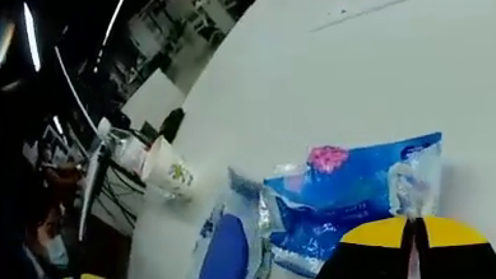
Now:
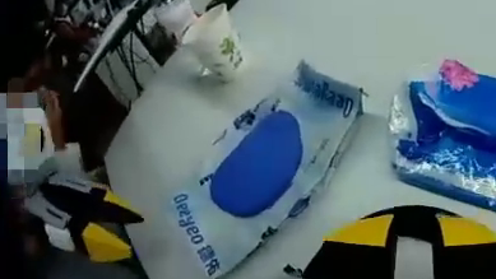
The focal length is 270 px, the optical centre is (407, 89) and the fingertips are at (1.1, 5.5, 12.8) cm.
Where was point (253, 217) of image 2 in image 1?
out of view
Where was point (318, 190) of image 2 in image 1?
[263, 272]
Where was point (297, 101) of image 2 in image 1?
[235, 202]
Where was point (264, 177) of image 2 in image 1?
[229, 272]
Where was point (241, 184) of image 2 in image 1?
out of view
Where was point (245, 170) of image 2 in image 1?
[216, 269]
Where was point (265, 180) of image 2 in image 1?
[230, 274]
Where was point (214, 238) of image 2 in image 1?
out of view
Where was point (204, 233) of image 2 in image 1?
out of view
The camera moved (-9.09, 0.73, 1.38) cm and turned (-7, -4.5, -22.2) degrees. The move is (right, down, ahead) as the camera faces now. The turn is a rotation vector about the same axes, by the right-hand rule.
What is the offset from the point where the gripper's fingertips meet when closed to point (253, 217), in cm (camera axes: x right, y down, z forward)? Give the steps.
Same point in image 1: out of view, so can't triangulate
Estimated depth ≈ 16.7 cm
Right of the camera ≈ -11.9 cm
Down from the camera ≈ 10.0 cm
From the fingertips = (right, down, depth) - fingertips = (-11.9, 10.0, 16.7) - (1.1, 5.5, 12.8) = (-13.0, 4.5, 3.9) cm
Between the fingers? no
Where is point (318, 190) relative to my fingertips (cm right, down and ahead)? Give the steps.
Same point in image 1: (263, 272)
Lens distortion: too large to triangulate
Estimated depth ≈ 17.9 cm
Right of the camera ≈ -6.5 cm
Down from the camera ≈ 7.4 cm
From the fingertips = (right, down, depth) - fingertips = (-6.5, 7.4, 17.9) - (1.1, 5.5, 12.8) = (-7.6, 1.9, 5.1) cm
Between the fingers? no
